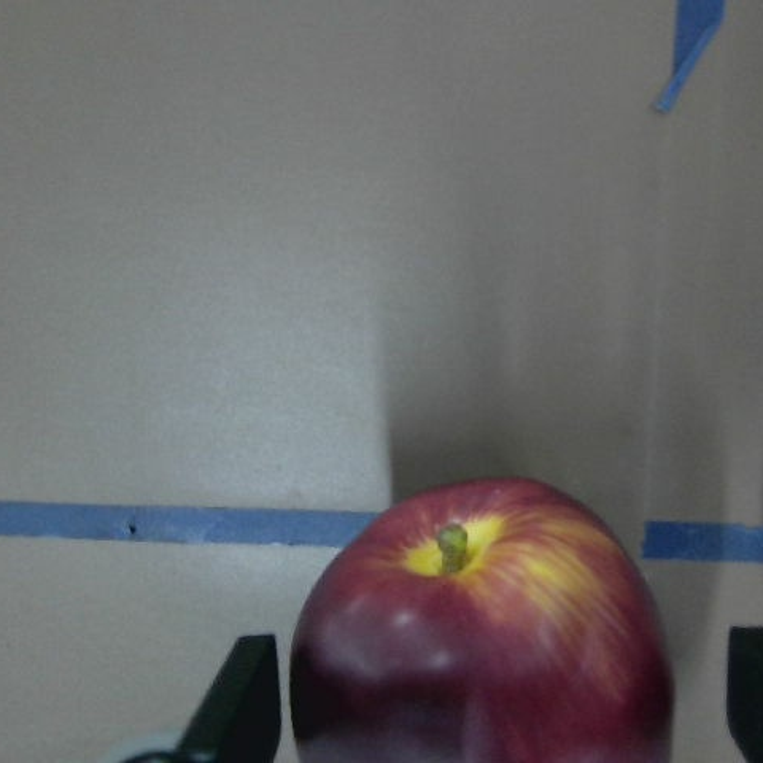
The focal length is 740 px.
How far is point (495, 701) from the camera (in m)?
0.12
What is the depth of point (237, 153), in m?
0.17
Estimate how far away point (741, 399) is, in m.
0.17
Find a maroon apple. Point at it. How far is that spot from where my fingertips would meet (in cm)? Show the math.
Where the fingertips would meet: pixel (497, 647), depth: about 16.0 cm
Maroon apple: pixel (480, 628), depth: about 12.3 cm
Forward = object depth - fingertip depth = 12.3 - 16.0 = -3.7 cm
Right of the fingertips: about -0.6 cm
Down from the fingertips: about -1.7 cm
Distance = sqrt(forward^2 + right^2 + down^2) = sqrt((-3.7)^2 + (-0.6)^2 + (-1.7)^2) = 4.1 cm
